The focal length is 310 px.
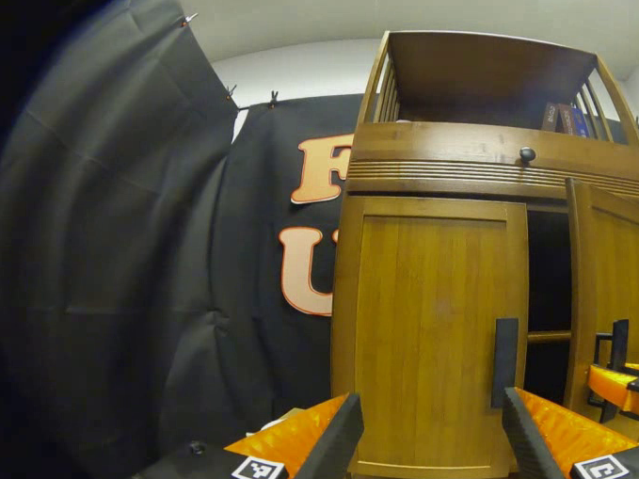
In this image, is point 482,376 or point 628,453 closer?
point 628,453

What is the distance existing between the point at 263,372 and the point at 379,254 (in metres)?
0.852

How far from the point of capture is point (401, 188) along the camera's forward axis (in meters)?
0.433

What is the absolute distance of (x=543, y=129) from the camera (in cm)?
53.9

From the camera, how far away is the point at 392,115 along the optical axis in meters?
0.753

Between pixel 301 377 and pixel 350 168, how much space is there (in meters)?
0.843

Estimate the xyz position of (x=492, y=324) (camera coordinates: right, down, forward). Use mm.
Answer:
(225, 131, 338)

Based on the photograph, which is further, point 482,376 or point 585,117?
point 585,117

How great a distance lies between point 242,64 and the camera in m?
1.968

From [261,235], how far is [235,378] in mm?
574

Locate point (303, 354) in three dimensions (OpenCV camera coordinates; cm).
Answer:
(-7.9, 43.4, 97.0)

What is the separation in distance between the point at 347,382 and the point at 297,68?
1.957 metres

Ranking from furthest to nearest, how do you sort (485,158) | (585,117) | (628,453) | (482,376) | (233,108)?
(233,108) > (585,117) > (485,158) > (482,376) > (628,453)

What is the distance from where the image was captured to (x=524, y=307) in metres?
0.327

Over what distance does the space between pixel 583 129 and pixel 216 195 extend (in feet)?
3.910

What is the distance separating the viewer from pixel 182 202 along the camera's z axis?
943mm

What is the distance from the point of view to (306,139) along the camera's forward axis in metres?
1.116

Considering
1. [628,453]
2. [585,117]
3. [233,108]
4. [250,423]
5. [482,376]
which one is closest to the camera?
[628,453]

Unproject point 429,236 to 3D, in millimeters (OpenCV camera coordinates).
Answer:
(153, -5, 400)

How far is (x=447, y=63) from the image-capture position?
26.13 inches

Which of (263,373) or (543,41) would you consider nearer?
(543,41)

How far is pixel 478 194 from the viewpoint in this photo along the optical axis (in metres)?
0.390

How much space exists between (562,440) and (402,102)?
1.027 meters
